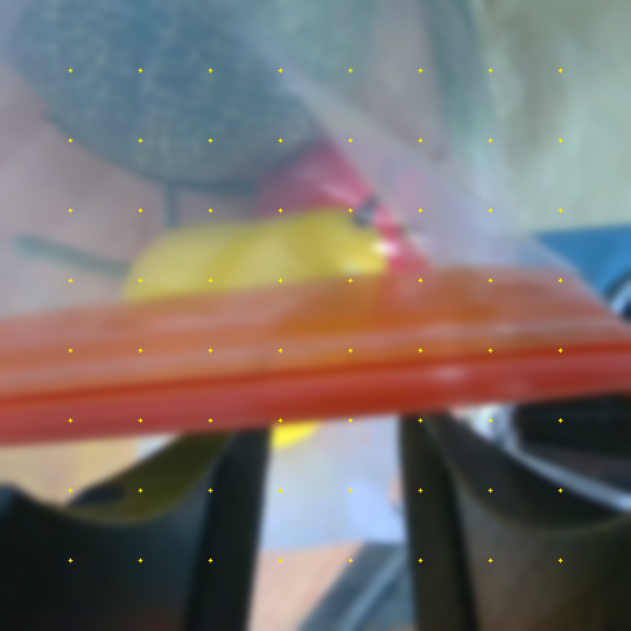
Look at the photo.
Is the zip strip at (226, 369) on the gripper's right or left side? Left, I think.
